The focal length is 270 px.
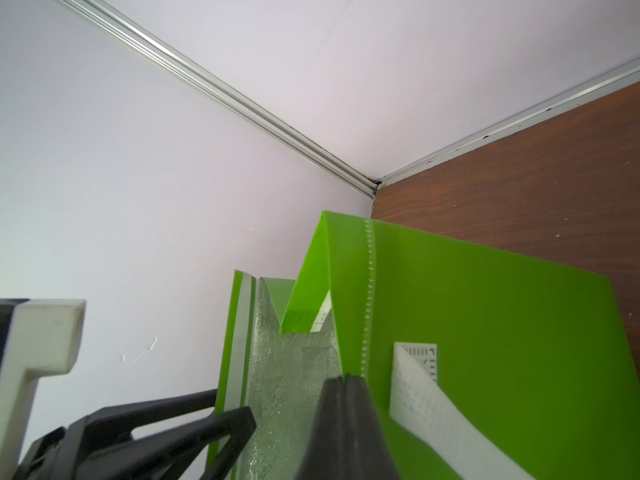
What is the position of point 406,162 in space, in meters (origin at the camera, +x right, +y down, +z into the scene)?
(0.200, -0.167, 0.615)

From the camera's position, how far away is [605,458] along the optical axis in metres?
0.14

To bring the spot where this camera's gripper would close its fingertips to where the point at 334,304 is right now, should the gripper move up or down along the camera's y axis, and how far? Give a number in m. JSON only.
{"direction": "up", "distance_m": 0.028}

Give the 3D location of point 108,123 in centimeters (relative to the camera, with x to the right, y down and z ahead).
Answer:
(-37.9, -19.5, 49.7)

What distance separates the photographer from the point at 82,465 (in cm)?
12.3

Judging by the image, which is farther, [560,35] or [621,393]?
[560,35]

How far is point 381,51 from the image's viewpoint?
413mm

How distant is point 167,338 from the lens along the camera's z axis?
0.51 meters

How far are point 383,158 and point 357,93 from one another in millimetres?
172

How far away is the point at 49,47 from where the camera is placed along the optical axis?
462 millimetres

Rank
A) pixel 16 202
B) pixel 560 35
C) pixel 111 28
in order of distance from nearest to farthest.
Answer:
1. pixel 560 35
2. pixel 16 202
3. pixel 111 28

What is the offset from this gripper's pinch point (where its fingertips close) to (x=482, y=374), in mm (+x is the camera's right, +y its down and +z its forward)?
(71, 6, 26)

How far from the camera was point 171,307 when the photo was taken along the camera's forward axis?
519 mm

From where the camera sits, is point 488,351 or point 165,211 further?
point 165,211

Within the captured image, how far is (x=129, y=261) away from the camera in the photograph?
0.49 metres

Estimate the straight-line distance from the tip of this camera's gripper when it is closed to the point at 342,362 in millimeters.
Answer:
11

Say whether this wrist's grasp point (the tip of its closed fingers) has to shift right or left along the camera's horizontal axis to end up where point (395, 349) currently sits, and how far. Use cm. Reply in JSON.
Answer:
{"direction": "right", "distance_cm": 2.6}

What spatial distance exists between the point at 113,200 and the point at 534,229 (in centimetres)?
65.8

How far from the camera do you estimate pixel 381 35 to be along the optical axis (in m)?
0.39

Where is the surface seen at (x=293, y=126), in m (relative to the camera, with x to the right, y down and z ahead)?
(-0.062, -0.254, 0.651)

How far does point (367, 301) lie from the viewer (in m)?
0.11

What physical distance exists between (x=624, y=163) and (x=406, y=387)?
363 mm

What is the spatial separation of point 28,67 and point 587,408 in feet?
2.52

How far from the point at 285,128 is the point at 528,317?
61.0cm

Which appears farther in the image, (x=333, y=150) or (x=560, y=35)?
(x=333, y=150)

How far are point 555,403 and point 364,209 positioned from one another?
0.63 meters

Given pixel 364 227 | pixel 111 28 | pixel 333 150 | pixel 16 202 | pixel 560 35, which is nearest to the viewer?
pixel 364 227
